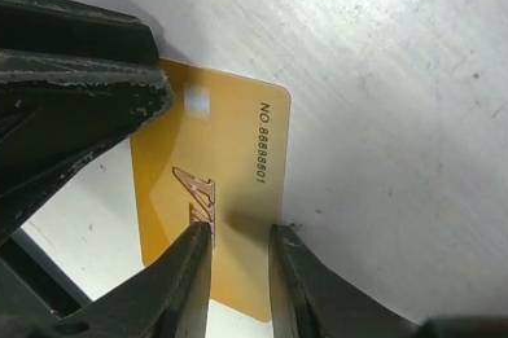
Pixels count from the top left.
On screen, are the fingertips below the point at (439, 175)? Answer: Yes.
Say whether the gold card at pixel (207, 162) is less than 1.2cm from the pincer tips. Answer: No.
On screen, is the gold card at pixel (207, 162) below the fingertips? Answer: No.
